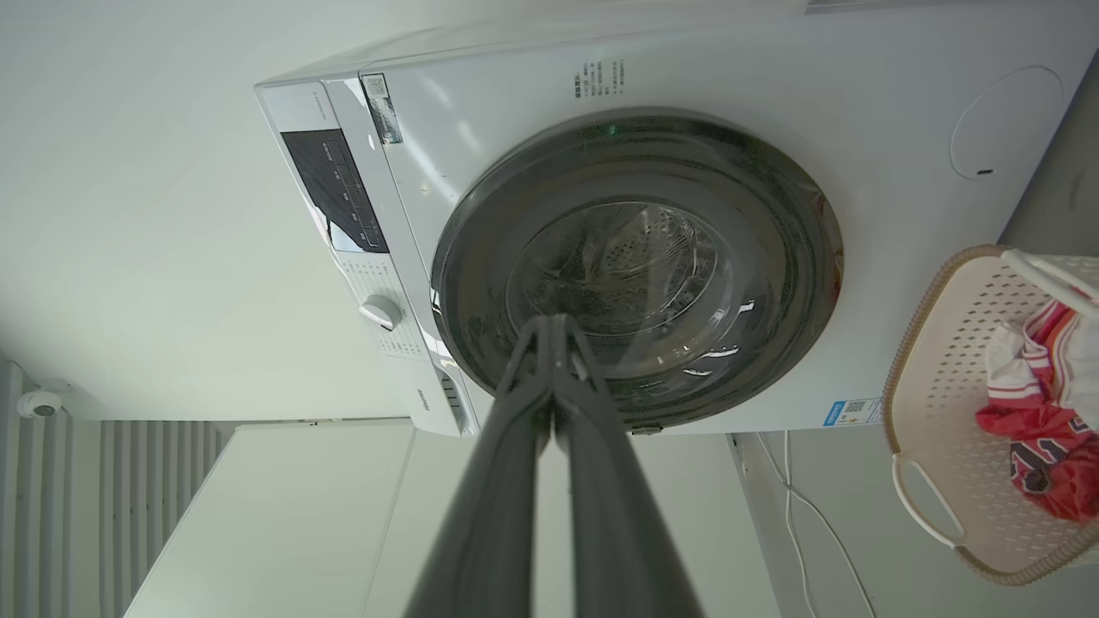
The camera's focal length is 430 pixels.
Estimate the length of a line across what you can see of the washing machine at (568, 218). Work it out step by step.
Physical span ≈ 81.3 cm
Edges: (314, 221), (1010, 214)
Span in the image = √((1010 − 314)² + (221 − 214)²) = 696 px
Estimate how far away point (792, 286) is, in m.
0.485
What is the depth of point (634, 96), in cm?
39.8
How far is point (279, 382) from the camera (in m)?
1.561
